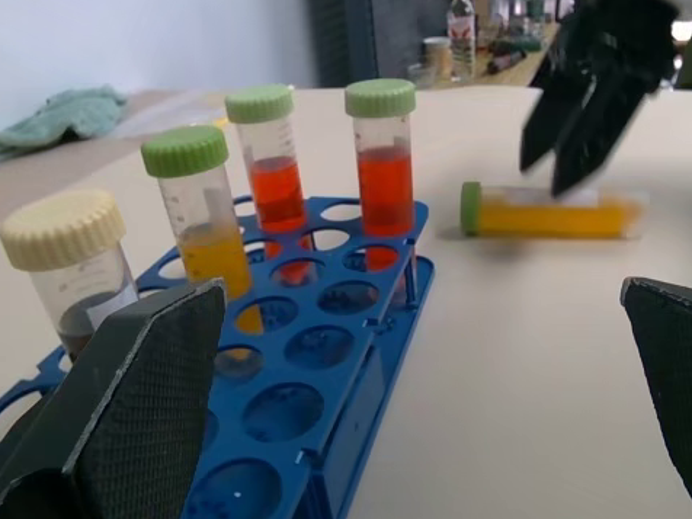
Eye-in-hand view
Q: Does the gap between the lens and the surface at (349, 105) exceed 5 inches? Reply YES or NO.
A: YES
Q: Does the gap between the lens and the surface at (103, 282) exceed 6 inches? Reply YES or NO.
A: YES
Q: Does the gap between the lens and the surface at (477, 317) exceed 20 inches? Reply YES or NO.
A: NO
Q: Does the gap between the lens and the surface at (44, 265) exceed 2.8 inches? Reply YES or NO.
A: YES
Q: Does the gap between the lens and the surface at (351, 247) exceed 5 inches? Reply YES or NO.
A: YES
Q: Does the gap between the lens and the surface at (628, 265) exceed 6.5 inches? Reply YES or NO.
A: YES
